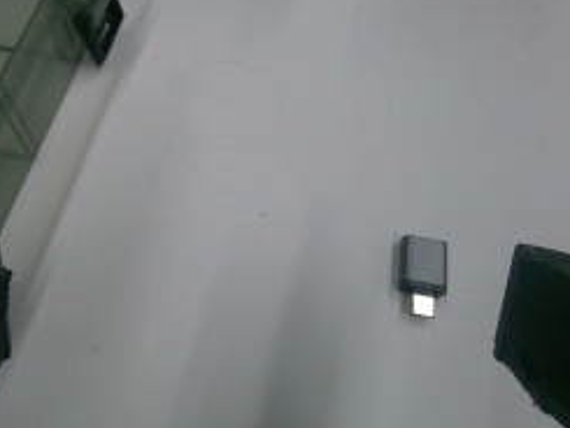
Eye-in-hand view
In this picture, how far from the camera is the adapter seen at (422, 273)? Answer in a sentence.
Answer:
The distance from the camera to the adapter seen at (422, 273) comes out to 17.3 cm.
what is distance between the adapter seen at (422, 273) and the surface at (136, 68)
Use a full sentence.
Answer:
Measured point to point, the adapter seen at (422, 273) and the surface at (136, 68) are 13.7 cm apart.
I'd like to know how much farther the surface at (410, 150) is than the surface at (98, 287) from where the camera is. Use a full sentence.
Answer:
Along the optical axis, the surface at (410, 150) is offset behind the surface at (98, 287) by 3.7 cm.
